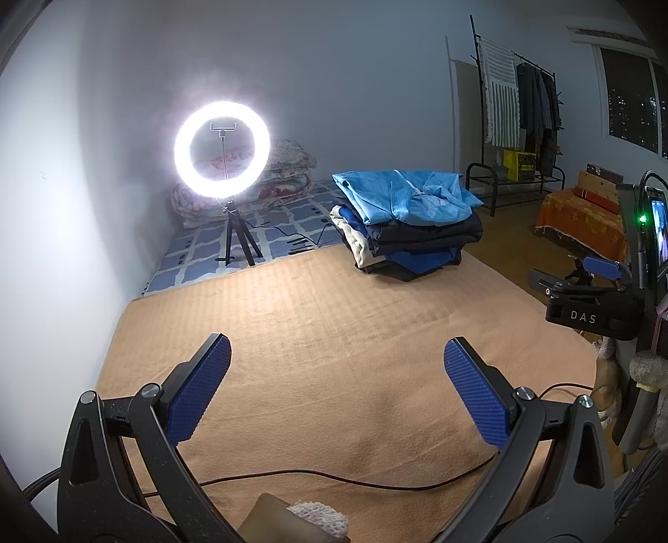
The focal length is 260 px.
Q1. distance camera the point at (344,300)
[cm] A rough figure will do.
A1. 54 cm.

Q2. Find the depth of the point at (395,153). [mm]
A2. 1837 mm.

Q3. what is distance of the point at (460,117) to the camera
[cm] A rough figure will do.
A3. 185 cm.

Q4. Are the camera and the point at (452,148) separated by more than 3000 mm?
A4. No.

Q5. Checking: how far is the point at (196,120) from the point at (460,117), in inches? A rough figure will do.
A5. 87 in.

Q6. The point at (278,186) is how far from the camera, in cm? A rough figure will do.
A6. 121 cm.

